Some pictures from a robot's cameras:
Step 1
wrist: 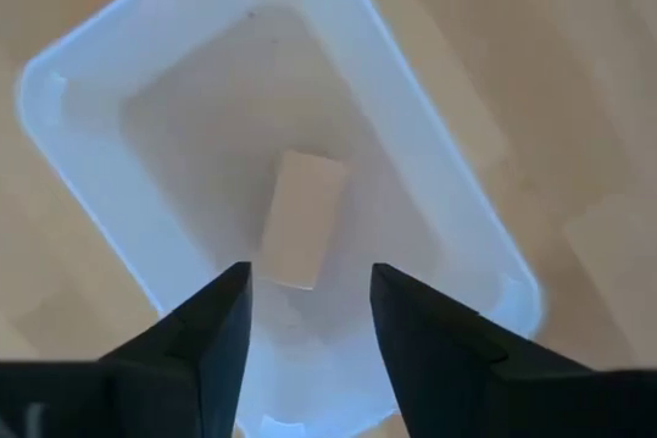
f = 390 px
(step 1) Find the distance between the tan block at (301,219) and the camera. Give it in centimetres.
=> 18.5 cm
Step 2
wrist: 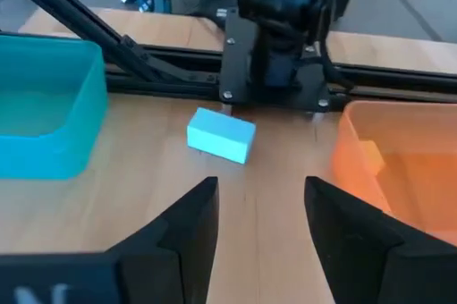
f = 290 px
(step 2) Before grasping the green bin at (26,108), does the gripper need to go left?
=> yes
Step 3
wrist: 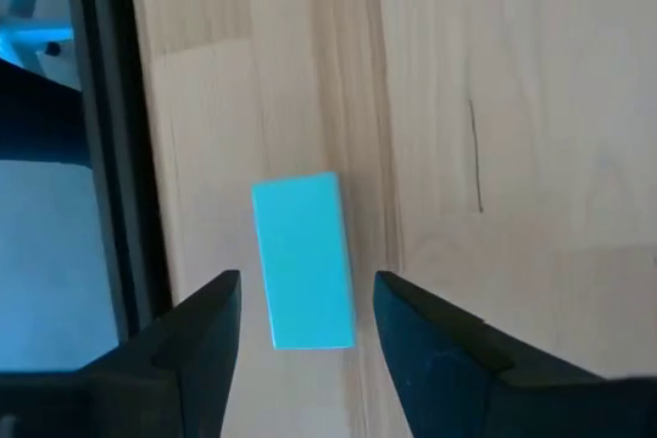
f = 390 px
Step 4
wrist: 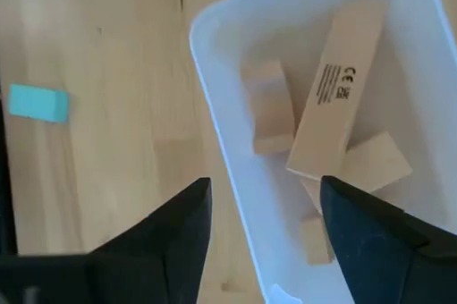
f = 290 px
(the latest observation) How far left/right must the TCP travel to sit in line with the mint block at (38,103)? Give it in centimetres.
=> left: 20.9 cm
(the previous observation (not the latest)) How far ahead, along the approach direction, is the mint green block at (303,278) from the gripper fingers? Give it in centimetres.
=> 1.3 cm
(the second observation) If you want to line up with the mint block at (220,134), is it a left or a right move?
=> left
